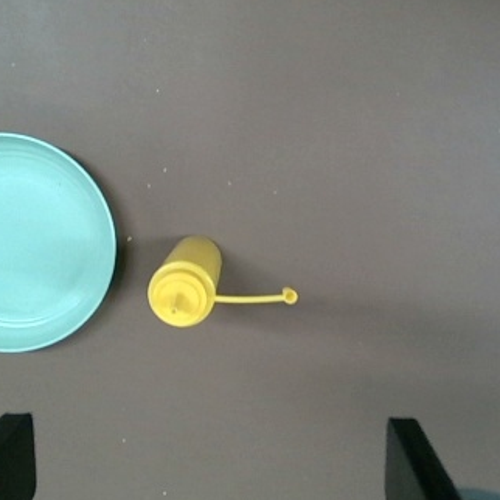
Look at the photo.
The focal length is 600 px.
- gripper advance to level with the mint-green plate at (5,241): 15.4 inches
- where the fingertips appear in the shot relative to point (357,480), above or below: above
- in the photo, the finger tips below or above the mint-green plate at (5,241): below
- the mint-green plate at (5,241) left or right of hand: left
